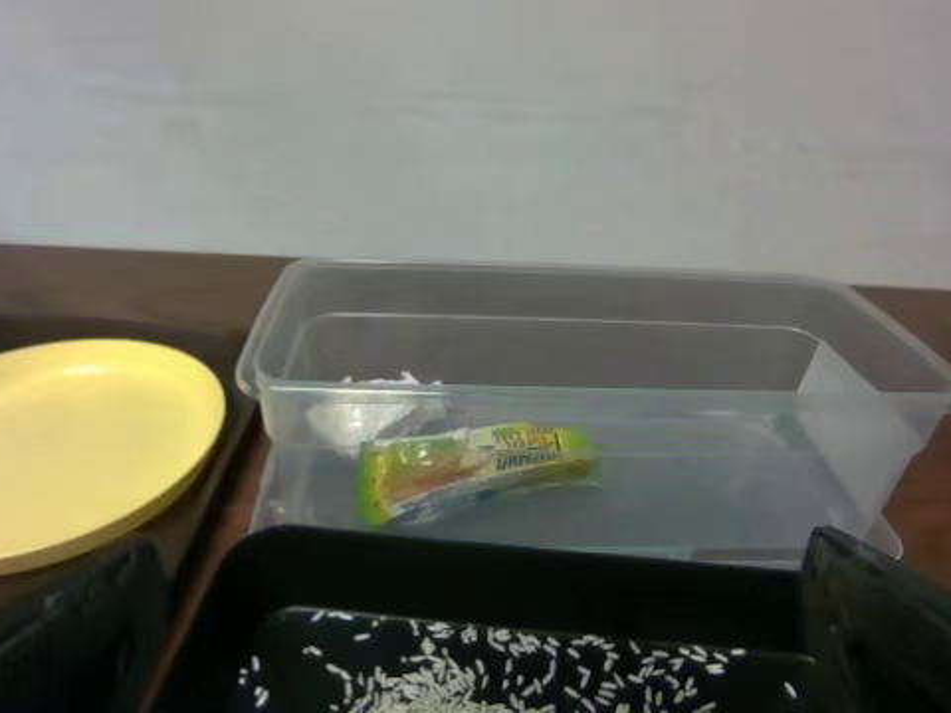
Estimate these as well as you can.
The plate at (32,452) sideways from the fingers: how far? Round it.
=> left 10 in
How much distance separates the camera from the plate at (32,452)? Round it.
=> 14 in
